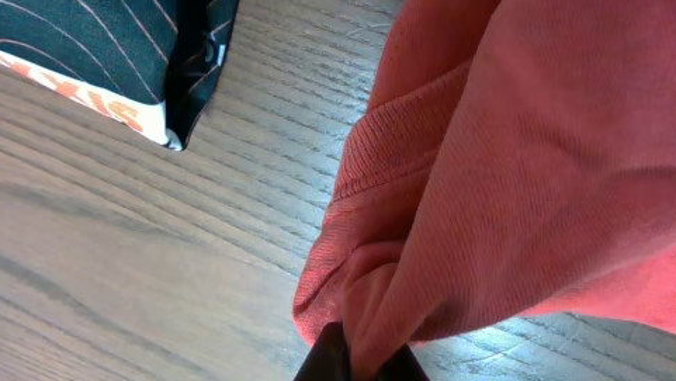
> Compared with the point at (450, 242), is the point at (142, 186) closer to the camera?
No.
> Nearer to camera: the point at (224, 28), or the point at (180, 179)?
The point at (224, 28).
> Going by depth from the camera, is the point at (461, 86) the nearer one relative to the point at (58, 113)?
Yes.
> Could you estimate how far the point at (384, 21) is from the camera?
11.7 cm.
> Find the real distance, not the image one, between the point at (450, 242) and the point at (461, 86).
3.8 cm.
